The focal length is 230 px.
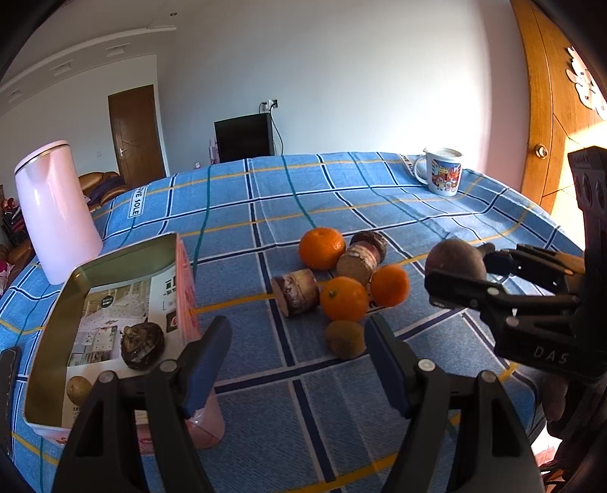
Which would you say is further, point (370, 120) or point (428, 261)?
point (370, 120)

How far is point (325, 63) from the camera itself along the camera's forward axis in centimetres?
107.2

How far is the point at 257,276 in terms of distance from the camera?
225mm

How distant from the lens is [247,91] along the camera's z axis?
1.601 metres

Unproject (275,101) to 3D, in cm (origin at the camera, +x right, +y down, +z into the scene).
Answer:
(-16.7, -122.0, 147.9)

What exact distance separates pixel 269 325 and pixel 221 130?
212.8 centimetres

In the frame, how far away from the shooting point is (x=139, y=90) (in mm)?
2530

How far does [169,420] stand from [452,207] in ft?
1.585

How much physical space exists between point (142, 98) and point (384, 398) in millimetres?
4770

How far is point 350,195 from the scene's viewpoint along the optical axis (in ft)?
1.325

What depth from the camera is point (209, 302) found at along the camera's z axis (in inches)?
7.79

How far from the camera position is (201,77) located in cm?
189.6

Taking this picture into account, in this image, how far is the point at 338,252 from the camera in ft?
0.704

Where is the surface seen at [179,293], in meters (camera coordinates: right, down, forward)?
(-0.079, 0.023, 0.141)

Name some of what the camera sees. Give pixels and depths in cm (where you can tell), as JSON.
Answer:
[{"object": "blue plaid tablecloth", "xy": [311, 197], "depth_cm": 39.7}, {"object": "dark reddish-brown fruit", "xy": [374, 241], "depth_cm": 21.2}, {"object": "small fuzzy brown kiwi", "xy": [345, 338], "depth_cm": 13.9}, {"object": "white mug", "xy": [442, 171], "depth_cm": 39.3}, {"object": "tall pale-pink kettle", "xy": [57, 212]}, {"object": "shallow rectangular pink tin", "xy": [49, 326]}]

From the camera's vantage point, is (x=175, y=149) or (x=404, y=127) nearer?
(x=404, y=127)

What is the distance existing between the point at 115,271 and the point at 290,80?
1.702 metres

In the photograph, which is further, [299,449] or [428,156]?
[428,156]
